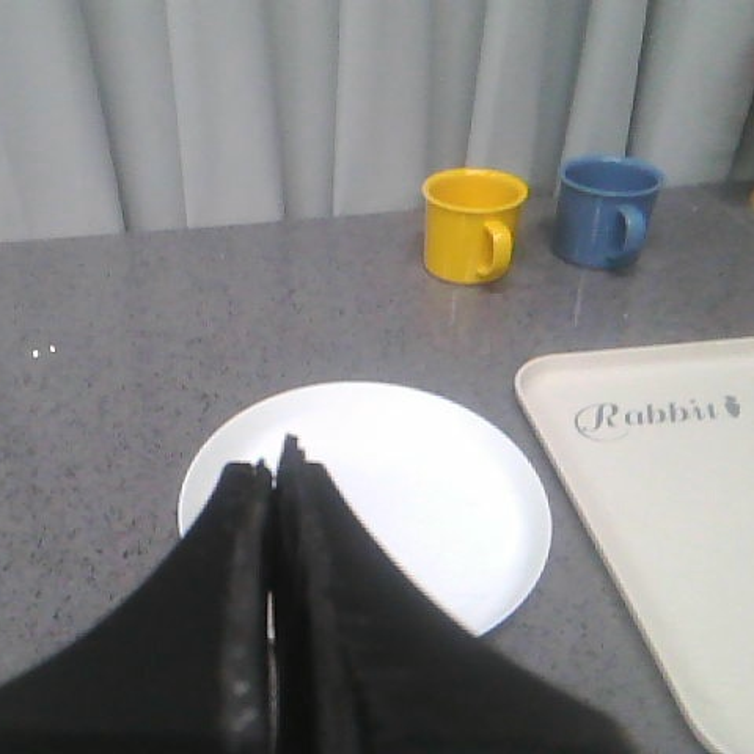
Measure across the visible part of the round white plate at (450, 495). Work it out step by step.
Real span ~ 18.3 cm
Edges: (215, 432), (548, 546)
Span in the image = sqrt((548 - 215)**2 + (546 - 432)**2) = 352 px
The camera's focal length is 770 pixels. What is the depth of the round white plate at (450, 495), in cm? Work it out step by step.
Distance = focal length * real span / span in the image = 770 * 18.3 / 352 = 40.0 cm
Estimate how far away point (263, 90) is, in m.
0.635
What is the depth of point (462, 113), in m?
0.673
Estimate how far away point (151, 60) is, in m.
0.625
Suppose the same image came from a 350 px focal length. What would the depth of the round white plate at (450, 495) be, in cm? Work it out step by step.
Distance = focal length * real span / span in the image = 350 * 18.3 / 352 = 18.2 cm
